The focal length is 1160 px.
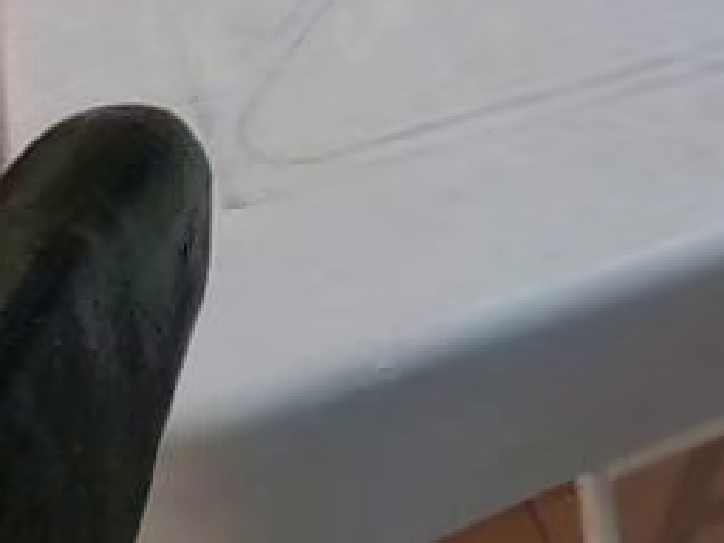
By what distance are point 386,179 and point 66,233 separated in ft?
0.286

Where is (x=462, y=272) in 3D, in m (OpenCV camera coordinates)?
(0.013, 0.000, 0.150)

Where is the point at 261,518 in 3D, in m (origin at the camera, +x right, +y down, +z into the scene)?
(-0.012, 0.031, 0.156)

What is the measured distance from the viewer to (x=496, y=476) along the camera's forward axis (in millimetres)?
160

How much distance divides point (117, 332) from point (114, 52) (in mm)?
117

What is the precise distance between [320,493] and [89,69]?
0.080 m

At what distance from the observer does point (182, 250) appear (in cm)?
9.9

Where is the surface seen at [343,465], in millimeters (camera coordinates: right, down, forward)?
(-2, 24, 151)

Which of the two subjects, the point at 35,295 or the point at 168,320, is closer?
the point at 35,295

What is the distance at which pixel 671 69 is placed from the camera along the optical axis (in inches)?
6.77

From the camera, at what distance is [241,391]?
5.64 inches

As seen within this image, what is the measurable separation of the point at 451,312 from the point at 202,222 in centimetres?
4.8

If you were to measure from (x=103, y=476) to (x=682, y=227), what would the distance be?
9.2cm

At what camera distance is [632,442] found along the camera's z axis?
16.5 centimetres

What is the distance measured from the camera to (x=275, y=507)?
0.155 meters

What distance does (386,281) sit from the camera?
0.495ft

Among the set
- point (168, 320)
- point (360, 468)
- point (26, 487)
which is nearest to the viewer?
point (26, 487)

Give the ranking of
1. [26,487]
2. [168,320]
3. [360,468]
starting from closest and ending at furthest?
[26,487] < [168,320] < [360,468]

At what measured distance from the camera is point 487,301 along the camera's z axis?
14.7cm

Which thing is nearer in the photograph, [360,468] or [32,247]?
[32,247]

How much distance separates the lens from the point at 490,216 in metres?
0.156
